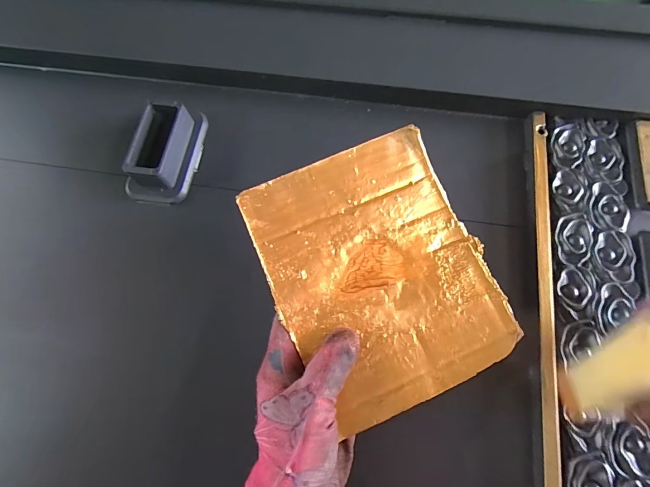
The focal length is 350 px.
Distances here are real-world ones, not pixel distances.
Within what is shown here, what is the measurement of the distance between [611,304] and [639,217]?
81 millimetres

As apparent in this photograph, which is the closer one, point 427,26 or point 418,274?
point 418,274

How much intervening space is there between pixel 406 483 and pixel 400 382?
0.091 metres

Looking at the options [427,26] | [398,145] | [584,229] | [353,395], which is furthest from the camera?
[427,26]

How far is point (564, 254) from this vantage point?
0.283m

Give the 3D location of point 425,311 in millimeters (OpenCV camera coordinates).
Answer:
(67, 45, 234)

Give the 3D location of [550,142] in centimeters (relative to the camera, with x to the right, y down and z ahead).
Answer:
(20.1, -9.0, 31.3)

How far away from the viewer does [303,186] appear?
0.816 ft

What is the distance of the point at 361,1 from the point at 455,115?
0.148 meters

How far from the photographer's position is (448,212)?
25.2cm

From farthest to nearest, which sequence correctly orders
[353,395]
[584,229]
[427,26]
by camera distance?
1. [427,26]
2. [584,229]
3. [353,395]

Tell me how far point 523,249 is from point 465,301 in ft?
0.338

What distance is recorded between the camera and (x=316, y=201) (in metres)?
0.248

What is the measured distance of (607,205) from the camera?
29.4cm

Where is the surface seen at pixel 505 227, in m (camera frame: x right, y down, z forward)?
(0.155, -0.014, 0.303)

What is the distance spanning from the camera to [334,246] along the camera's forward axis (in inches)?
9.54

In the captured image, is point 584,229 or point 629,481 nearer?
point 629,481

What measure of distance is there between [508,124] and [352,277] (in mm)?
226

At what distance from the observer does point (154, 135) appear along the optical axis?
0.327 meters

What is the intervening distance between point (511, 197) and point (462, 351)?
0.158 m

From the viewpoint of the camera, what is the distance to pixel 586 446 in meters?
0.240

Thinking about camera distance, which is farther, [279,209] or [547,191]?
[547,191]

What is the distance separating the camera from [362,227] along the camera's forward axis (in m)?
0.245
